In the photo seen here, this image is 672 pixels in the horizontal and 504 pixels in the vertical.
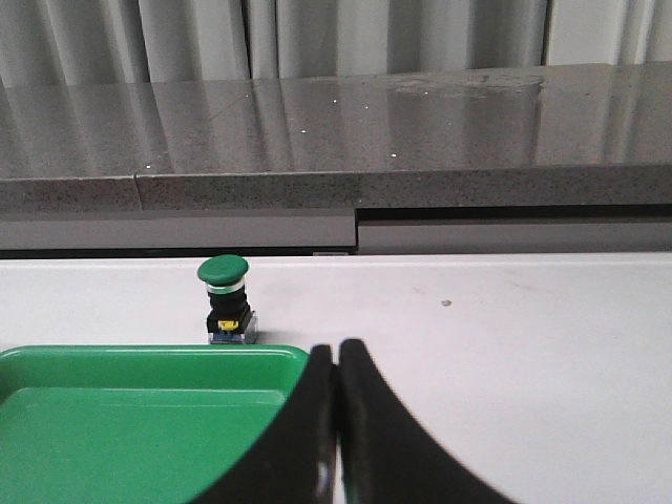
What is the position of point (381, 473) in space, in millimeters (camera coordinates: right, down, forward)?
(6, 30, 66)

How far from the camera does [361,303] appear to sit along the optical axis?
47.5 centimetres

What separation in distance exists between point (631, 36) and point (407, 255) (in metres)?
0.74

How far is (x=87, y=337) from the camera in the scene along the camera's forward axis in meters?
0.45

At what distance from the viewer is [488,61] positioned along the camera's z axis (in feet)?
3.35

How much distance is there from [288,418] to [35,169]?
59.4cm

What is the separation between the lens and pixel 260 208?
0.54 metres

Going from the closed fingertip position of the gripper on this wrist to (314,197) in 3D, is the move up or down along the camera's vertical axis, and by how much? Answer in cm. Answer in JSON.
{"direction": "up", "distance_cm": 7.5}

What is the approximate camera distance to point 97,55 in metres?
1.01

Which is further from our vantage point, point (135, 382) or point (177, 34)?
point (177, 34)

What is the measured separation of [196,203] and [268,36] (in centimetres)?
57.5

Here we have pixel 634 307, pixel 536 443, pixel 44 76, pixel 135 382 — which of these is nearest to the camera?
pixel 536 443

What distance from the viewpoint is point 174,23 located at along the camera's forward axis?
0.96 meters

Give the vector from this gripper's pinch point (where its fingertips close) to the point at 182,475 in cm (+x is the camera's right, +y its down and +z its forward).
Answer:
(-9.4, 11.0, 19.9)

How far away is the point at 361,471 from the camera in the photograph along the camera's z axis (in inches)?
2.67

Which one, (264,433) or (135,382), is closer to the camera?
(264,433)

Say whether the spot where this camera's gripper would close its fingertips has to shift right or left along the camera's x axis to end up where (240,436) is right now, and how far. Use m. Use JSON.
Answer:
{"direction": "left", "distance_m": 0.063}

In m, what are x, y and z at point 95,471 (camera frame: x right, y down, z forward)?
(-0.146, 0.143, 0.321)

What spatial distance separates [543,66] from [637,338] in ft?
2.40

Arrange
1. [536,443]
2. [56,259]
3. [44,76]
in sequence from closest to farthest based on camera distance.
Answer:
[536,443], [56,259], [44,76]

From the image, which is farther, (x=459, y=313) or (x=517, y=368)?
(x=459, y=313)

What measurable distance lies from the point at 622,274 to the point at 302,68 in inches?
27.98

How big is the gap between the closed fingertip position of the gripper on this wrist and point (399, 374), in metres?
0.28

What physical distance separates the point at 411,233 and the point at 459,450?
0.873 feet

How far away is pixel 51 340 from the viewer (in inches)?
17.76

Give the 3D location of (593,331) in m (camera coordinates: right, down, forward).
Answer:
(0.211, 0.074, 0.422)

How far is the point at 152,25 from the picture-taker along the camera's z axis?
37.73 inches
